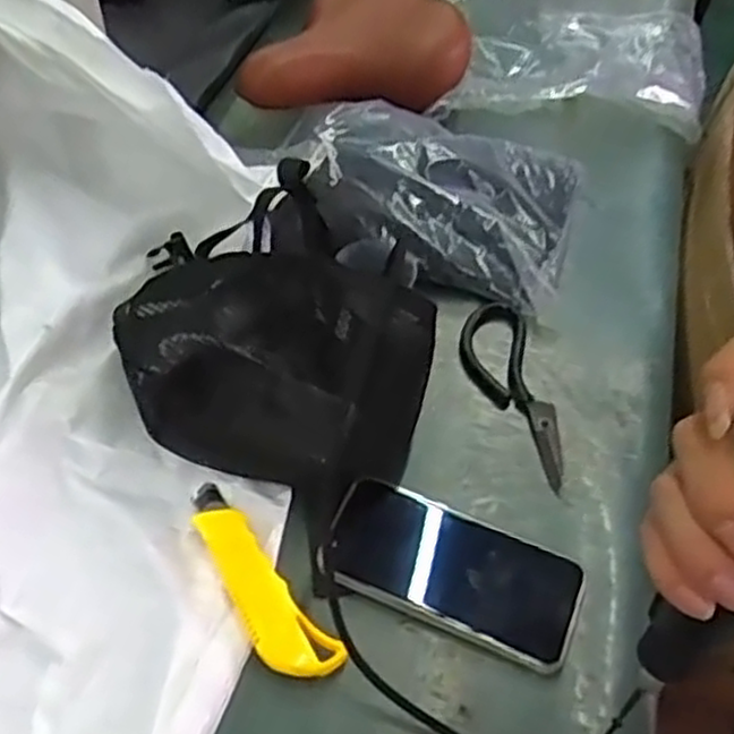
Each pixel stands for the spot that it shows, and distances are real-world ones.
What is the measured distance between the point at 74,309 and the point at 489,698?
39.2cm

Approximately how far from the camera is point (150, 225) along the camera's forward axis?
0.684 metres

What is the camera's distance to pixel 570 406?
24.69 inches

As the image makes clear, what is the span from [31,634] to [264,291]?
0.868 feet

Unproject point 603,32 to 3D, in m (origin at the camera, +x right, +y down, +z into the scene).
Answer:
(0.267, -0.379, 0.946)

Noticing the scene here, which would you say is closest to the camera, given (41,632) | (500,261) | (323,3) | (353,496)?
(41,632)

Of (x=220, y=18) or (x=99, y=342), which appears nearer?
(x=99, y=342)

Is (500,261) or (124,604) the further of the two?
(500,261)

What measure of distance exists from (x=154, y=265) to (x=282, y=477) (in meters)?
0.219

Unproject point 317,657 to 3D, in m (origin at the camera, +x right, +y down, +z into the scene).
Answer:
(-0.029, 0.173, 0.489)

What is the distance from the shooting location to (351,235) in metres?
0.692

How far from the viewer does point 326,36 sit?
0.831m

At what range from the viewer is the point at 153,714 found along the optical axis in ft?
1.542

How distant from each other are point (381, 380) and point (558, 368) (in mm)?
164

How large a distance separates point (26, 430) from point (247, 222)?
0.742 ft

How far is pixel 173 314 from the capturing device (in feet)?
1.992

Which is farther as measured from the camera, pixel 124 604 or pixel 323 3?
pixel 323 3

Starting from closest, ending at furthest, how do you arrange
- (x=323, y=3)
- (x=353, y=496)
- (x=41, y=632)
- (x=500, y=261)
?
1. (x=41, y=632)
2. (x=353, y=496)
3. (x=500, y=261)
4. (x=323, y=3)

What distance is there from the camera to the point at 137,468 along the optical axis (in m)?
0.570

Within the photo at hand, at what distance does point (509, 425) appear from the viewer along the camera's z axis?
0.612m

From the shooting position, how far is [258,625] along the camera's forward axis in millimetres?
500

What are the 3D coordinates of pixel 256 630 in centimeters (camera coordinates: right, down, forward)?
(-6.7, 16.0, 49.9)
